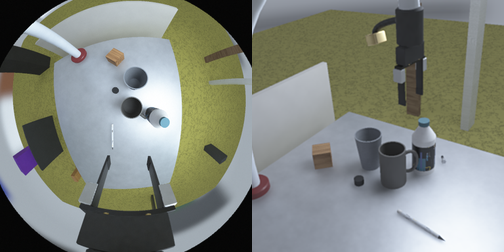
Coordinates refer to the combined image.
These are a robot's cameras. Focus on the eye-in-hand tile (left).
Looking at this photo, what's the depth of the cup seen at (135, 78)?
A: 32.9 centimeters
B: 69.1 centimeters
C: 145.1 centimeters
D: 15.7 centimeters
A

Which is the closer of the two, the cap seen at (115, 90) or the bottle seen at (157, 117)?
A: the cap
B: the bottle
B

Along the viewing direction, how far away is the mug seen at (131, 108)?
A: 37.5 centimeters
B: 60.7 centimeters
A

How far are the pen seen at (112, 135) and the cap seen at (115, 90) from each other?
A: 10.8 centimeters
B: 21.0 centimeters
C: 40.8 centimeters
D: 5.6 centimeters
B

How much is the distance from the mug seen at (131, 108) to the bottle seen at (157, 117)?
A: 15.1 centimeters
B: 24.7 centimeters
A

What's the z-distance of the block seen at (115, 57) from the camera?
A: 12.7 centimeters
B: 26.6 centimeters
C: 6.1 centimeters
B

